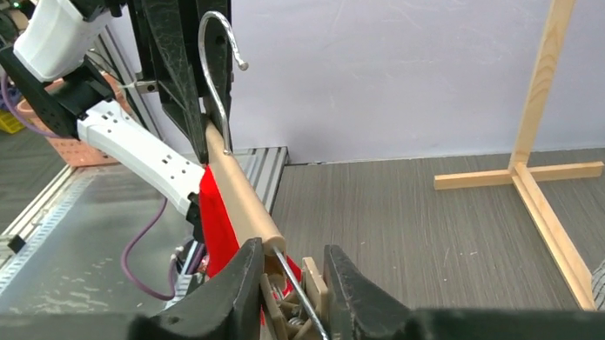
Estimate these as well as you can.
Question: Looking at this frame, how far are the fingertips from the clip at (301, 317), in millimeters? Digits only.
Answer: 31

